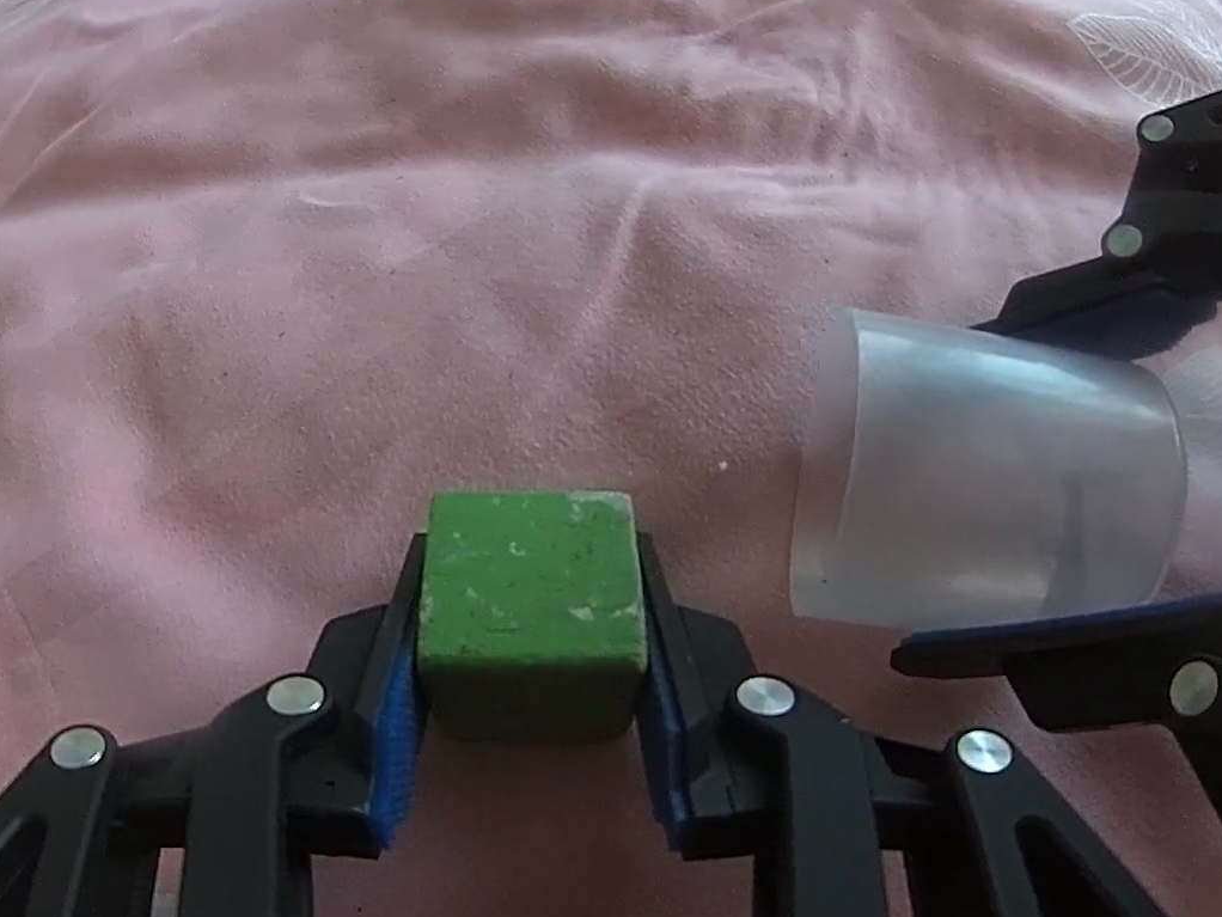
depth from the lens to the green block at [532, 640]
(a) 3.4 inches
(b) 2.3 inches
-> (a)
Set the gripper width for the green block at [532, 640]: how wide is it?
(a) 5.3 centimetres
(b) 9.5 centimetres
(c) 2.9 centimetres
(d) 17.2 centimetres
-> (c)
